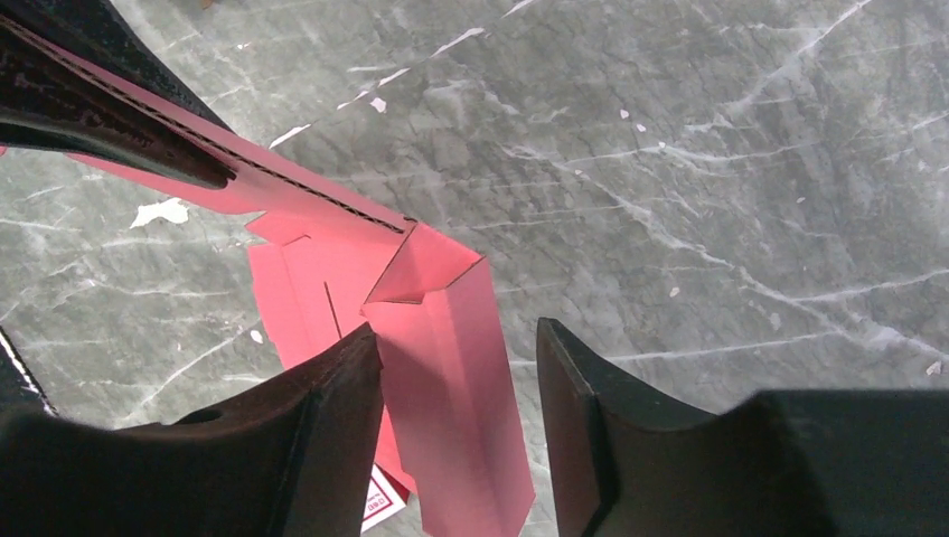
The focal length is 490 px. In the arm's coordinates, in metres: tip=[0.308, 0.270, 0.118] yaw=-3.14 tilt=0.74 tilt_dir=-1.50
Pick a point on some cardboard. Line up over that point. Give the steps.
Cardboard: at (456, 413)
Where the gripper would land: (464, 327)
Gap right in the picture ~ 0.001 m
Gap up in the picture ~ -0.015 m
Picture right, in the arm's axes = (cos(yaw), sin(yaw)) = (cos(-3.14), sin(-3.14)) = (-1.000, -0.002)
Picture up, in the arm's axes = (-sin(yaw), cos(yaw)) = (0.002, -1.000)
Move = gap right * picture right + gap up * picture up = 0.001 * (-1.000, -0.002) + (-0.015) * (0.002, -1.000) = (-0.001, 0.015) m
Target = tip + move = (0.308, 0.270) + (-0.001, 0.015) = (0.307, 0.285) m
Length of the move = sqrt((-0.001)**2 + 0.015**2) = 0.015 m
Lined up already (within 0.02 m)? 0.015 < 0.02, so yes
